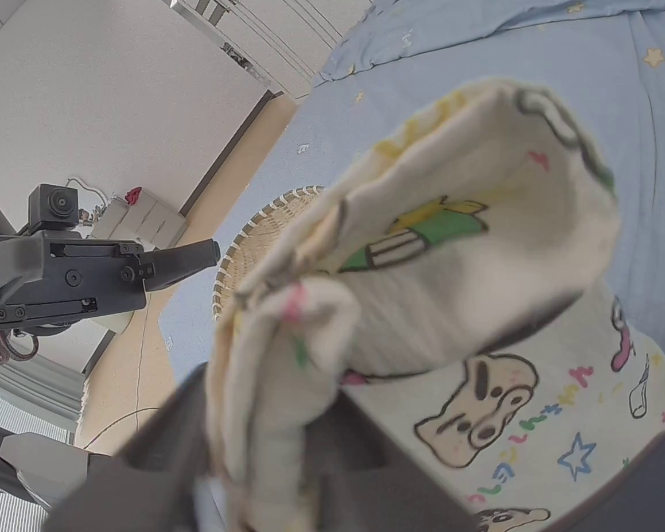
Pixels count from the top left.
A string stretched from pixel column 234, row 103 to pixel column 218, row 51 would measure 0.6 meters.
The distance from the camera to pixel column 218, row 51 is 2.6 meters.
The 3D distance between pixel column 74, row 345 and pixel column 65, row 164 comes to 2.1 meters.
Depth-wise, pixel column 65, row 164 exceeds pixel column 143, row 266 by 1.9 meters.
